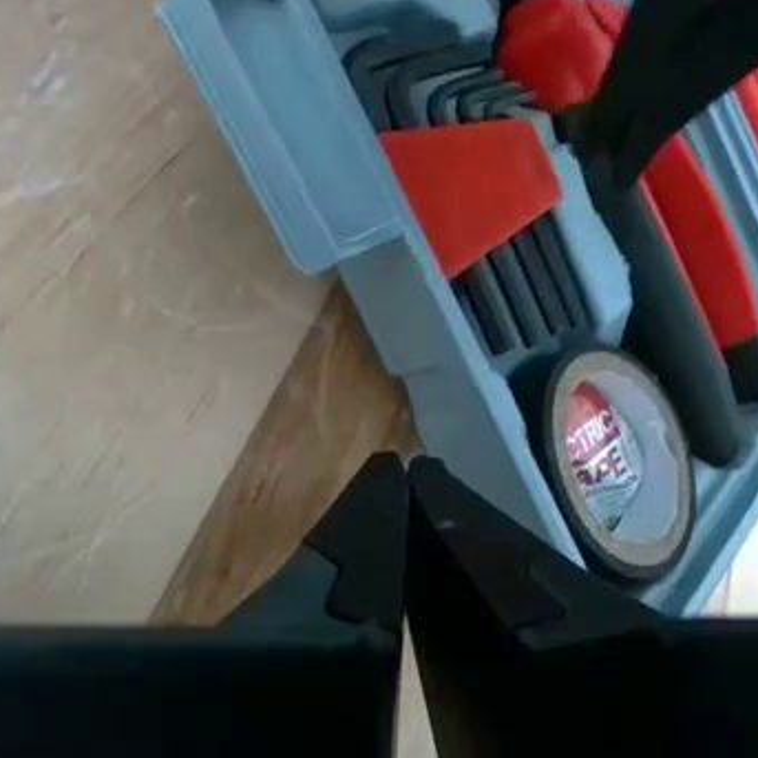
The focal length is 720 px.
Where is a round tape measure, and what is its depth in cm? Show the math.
Location: (619, 460)
Edges: (577, 350), (659, 576)
Apparent size = sqrt((659 - 577)^2 + (576 - 350)^2) = 240 px
Actual size: about 4.4 cm
Depth = focal length * actual size / apparent size = 720 * 4.4 / 240 = 13.2 cm
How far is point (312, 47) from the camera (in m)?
0.101
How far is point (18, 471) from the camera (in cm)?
9.1
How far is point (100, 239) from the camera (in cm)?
10.6
